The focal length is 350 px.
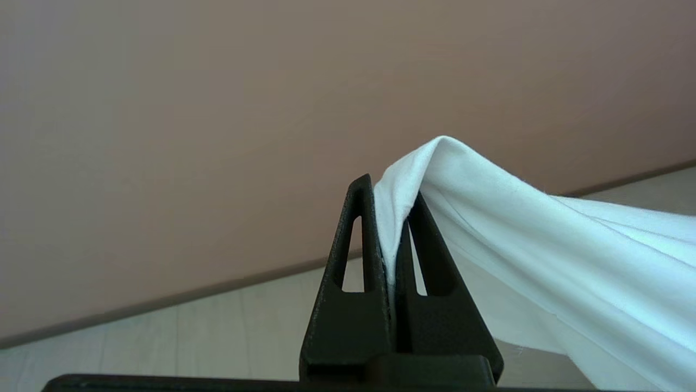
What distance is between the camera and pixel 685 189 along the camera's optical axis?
1480mm

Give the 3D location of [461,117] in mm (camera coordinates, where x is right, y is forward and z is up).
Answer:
(308, 953, 223)

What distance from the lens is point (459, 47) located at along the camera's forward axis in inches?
32.09

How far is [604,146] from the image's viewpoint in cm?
123.5

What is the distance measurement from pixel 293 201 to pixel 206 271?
349 millimetres

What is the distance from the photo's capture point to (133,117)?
0.696m

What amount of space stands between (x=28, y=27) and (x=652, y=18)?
1386 mm

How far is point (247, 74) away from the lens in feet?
2.322

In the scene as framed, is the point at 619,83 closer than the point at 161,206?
No

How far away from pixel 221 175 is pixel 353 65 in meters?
0.398

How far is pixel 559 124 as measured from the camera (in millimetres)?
1090

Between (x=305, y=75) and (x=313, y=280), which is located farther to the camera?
(x=313, y=280)

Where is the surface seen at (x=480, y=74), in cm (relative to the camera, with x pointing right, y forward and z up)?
(33.4, 88.1, 31.4)

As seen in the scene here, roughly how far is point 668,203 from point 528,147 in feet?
2.653

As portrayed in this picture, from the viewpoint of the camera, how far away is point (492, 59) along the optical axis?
0.863m

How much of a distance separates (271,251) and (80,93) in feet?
1.991

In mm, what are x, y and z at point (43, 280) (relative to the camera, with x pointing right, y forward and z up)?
(-770, 890, -205)

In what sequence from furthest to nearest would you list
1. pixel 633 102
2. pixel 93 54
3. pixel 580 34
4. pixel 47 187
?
pixel 633 102
pixel 580 34
pixel 47 187
pixel 93 54

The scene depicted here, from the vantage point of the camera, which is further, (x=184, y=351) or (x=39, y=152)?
(x=184, y=351)

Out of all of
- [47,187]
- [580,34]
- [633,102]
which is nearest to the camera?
[47,187]

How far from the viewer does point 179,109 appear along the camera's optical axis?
2.339 feet

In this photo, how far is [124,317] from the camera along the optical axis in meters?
1.089

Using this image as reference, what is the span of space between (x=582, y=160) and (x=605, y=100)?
0.783 ft
